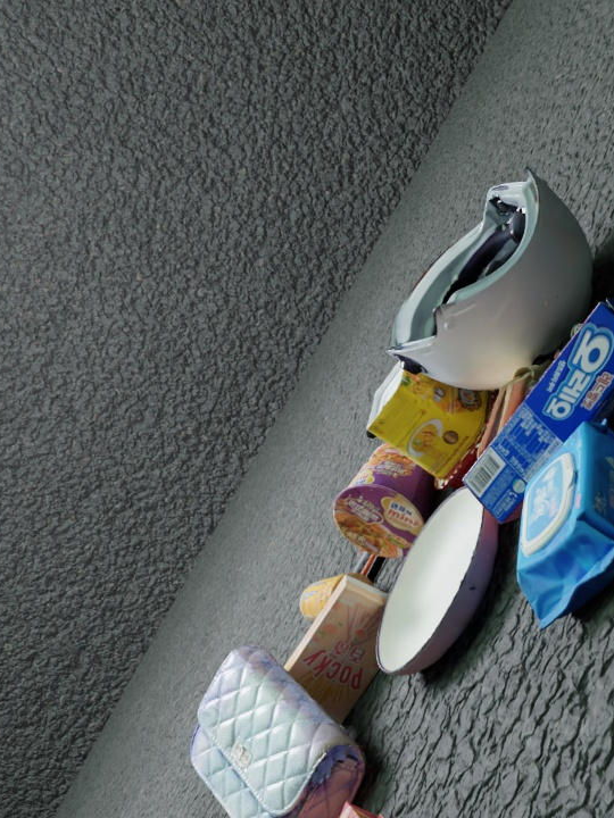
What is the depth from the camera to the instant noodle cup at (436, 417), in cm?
114.9
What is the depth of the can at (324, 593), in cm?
126.8
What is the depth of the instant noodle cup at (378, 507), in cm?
120.1
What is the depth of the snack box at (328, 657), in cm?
108.6
